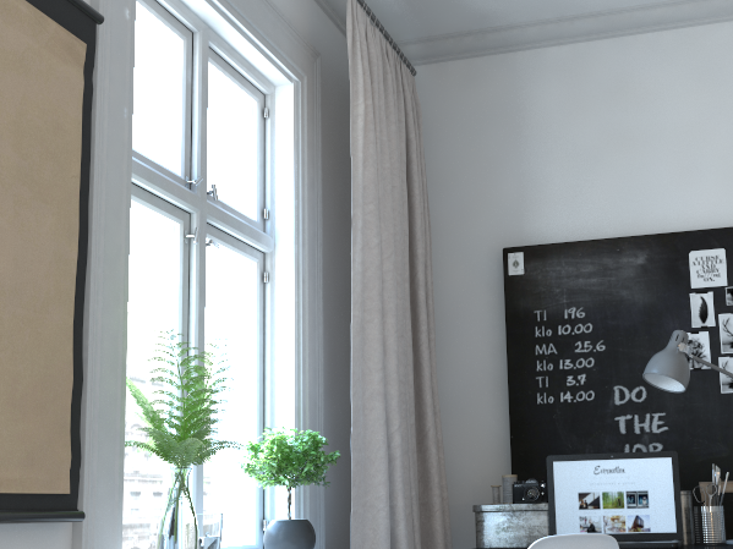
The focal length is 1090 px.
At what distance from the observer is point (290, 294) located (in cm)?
360

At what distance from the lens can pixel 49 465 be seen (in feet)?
7.18

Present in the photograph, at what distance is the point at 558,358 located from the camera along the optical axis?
4.11m

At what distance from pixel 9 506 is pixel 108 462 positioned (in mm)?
374

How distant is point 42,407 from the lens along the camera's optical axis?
7.19 feet

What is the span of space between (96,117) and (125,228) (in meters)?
0.26

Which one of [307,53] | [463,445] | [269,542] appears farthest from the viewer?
[463,445]

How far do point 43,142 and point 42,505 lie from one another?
2.42 feet

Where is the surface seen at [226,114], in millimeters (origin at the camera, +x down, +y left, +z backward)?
(-513, 446, -3519)

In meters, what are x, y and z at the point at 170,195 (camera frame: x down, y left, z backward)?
(-0.22, 0.54, -3.01)

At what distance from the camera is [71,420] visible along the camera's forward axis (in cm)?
228

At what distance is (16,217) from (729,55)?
9.88 ft

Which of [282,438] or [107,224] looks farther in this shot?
[282,438]

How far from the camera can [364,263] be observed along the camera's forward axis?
362 cm

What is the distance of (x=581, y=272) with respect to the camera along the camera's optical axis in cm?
415

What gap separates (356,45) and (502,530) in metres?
1.74

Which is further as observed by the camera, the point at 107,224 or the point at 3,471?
the point at 107,224

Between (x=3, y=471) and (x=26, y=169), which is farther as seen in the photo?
(x=26, y=169)

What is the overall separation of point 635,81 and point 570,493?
1.68 m

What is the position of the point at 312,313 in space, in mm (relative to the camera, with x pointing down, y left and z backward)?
(133, 181, -3684)

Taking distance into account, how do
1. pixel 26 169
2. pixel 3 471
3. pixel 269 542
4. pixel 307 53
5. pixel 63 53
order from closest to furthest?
pixel 3 471 < pixel 26 169 < pixel 63 53 < pixel 269 542 < pixel 307 53

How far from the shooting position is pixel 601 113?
4.31 metres

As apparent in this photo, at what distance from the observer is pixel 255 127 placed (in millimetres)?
3696
